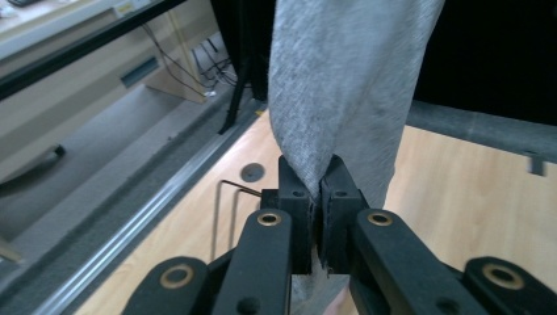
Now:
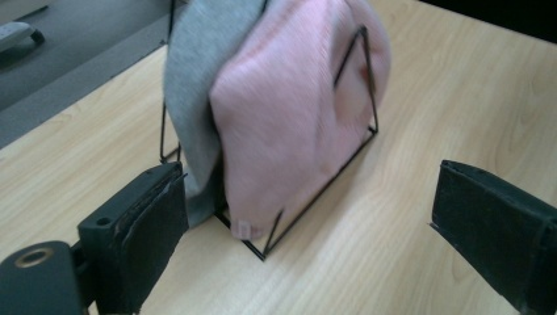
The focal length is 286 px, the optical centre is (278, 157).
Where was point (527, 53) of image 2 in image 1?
[471, 157]
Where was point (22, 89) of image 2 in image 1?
[49, 201]
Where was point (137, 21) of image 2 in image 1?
[145, 122]
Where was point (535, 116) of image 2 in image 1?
[484, 216]
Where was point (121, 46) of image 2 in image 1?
[133, 147]
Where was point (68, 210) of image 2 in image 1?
out of view
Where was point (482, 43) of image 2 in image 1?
[437, 153]
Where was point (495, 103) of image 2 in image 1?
[454, 207]
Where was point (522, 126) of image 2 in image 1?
[476, 227]
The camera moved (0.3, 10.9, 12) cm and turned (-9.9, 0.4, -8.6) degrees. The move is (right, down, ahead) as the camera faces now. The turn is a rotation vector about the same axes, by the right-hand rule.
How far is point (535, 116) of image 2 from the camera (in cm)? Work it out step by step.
In image 1: (484, 216)
Lens distortion: small
Without the rotation = (484, 216) rotated by (9.9, -0.4, 8.6) degrees = (468, 195)
Shift in y = 195 - 116 = 79 px
Pixels from centre = 195 - 157 = 38 px
Depth = (focal length · move down - pixels from centre · move ahead) / shift = (286 · 10.9 - 38 · 12) / 79 = (3117.4 - 456) / 79 = 2661.4 / 79 = 33.7 cm
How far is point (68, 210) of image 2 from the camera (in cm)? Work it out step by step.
In image 1: out of view, so can't triangulate
Depth ≈ 28.9 cm
